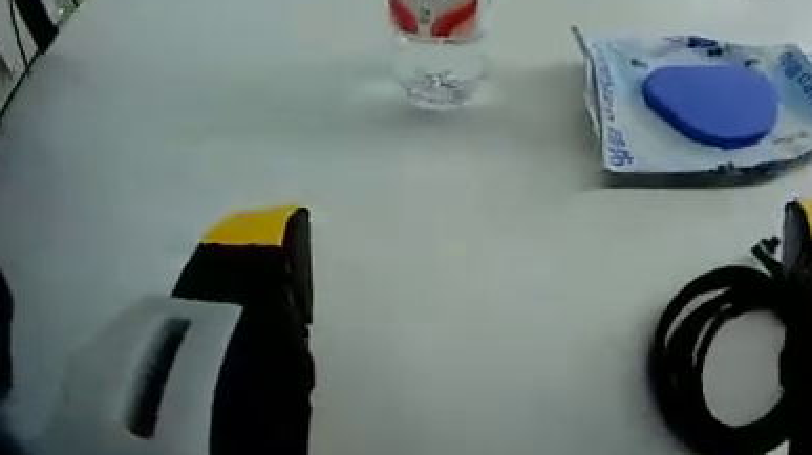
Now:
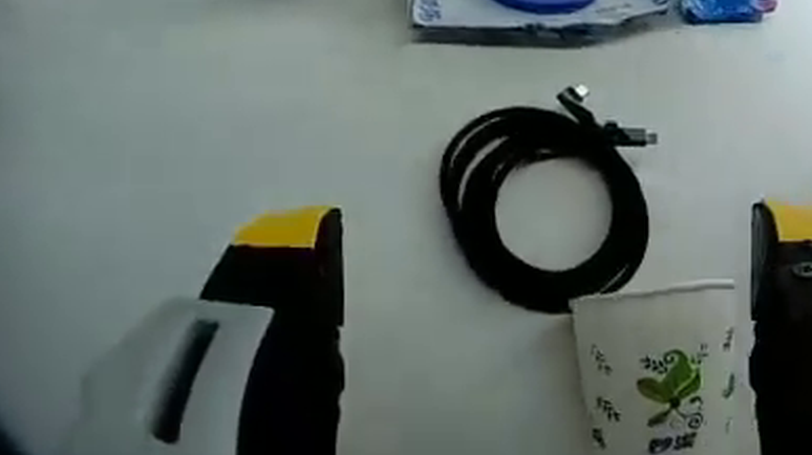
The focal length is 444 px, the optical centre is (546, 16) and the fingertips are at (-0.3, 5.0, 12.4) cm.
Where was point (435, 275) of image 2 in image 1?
[633, 443]
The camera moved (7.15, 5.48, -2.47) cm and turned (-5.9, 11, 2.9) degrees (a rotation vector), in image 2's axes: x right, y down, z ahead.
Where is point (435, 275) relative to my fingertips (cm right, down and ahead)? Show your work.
Same point in image 1: (633, 443)
Lens distortion: too large to triangulate
Estimated depth ~ 17.1 cm
Right of the camera ~ -5.0 cm
Down from the camera ~ 11.7 cm
Offset = (right, down, depth) - fingertips = (-5.0, 11.7, 17.1) - (-0.3, 5.0, 12.4) = (-4.7, 6.7, 4.7) cm
Would the fingertips close on that exact spot? no
